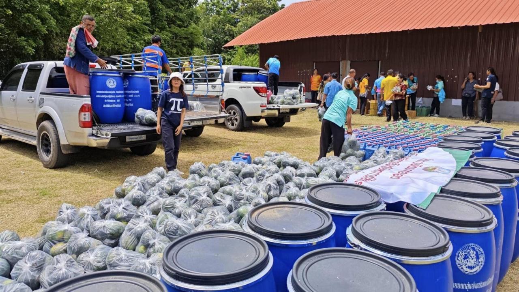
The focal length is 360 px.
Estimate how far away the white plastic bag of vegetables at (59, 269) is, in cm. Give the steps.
Edge pixels: (40, 283), (82, 267)
True span ≈ 29.2 cm
Apparent span = √((82 − 40)² + (283 − 267)²) = 45 px
Depth = focal length × true span ÷ apparent span = 360 × 29.2 ÷ 45 = 233.6 cm
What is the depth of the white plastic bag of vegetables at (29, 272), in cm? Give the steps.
Edge pixels: (41, 250), (24, 283)
True span ≈ 25.4 cm
Apparent span = √((41 − 24)² + (283 − 250)²) = 37 px
Depth = focal length × true span ÷ apparent span = 360 × 25.4 ÷ 37 = 247.1 cm
